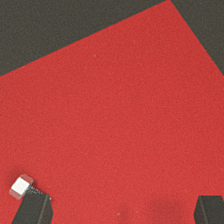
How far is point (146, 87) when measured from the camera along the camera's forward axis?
0.418 metres

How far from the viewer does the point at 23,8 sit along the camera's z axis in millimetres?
1155

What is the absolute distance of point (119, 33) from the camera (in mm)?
439

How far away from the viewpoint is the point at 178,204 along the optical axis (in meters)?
0.369

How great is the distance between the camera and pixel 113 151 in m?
0.377

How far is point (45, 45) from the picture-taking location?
1.122 m

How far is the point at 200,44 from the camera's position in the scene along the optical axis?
46.3cm

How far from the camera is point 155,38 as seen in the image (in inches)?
17.69

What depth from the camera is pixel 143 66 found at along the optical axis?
0.428m
